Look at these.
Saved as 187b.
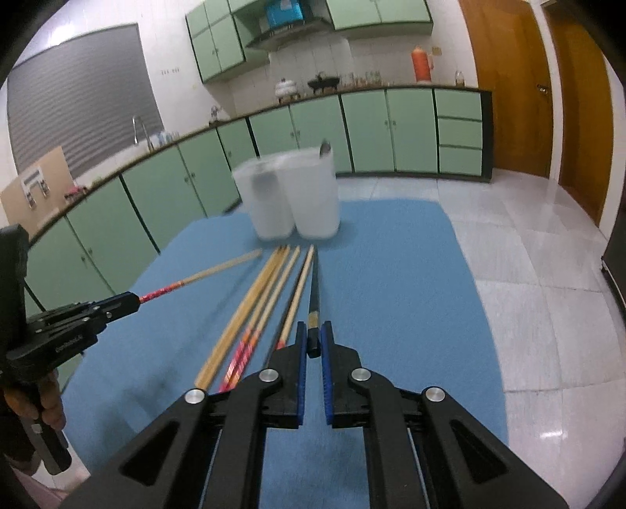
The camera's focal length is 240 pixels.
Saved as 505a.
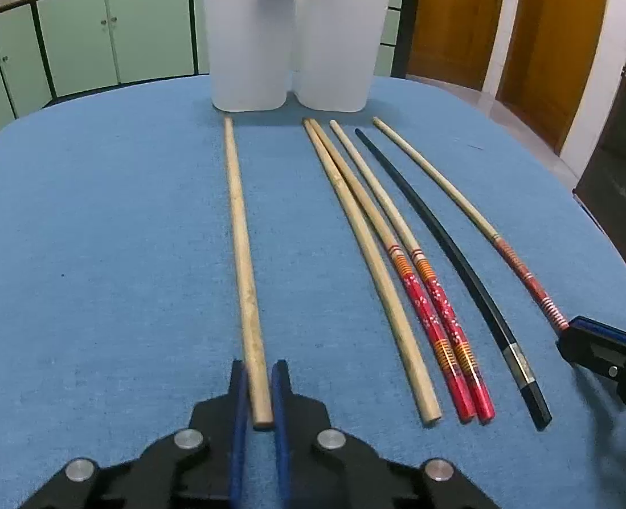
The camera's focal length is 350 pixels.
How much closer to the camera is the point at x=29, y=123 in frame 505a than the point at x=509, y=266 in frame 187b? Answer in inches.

22.2

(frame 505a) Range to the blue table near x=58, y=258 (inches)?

5.7

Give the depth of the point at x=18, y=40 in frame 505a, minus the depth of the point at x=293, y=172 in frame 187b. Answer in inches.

30.9

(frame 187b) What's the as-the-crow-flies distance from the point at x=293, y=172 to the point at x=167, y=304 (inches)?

10.6

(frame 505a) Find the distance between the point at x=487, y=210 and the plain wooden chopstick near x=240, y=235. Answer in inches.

6.4

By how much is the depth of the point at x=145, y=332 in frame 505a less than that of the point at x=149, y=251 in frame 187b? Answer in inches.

46.1

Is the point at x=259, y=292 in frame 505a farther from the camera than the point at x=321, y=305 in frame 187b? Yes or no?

No.

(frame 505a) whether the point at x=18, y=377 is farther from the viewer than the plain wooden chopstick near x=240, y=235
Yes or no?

No.

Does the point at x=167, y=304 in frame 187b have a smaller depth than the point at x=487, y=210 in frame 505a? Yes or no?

No.

